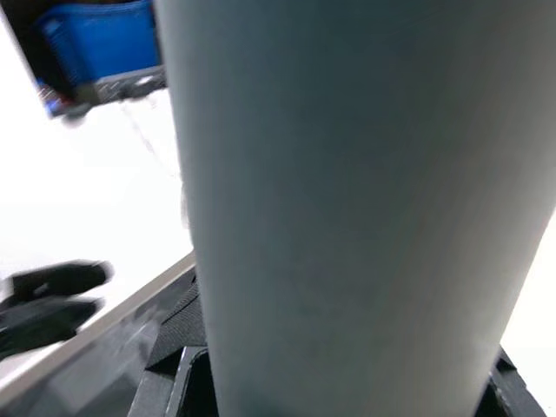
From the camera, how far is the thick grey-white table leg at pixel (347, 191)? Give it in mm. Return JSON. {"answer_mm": 44}
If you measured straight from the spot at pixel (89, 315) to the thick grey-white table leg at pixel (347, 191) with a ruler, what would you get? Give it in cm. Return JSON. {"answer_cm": 30.2}
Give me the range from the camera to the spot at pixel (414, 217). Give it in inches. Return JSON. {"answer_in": 1.7}
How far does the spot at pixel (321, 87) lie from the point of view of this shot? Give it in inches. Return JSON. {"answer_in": 1.6}
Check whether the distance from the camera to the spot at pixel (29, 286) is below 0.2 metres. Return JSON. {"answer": false}
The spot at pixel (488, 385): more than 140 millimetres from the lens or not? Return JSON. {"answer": false}
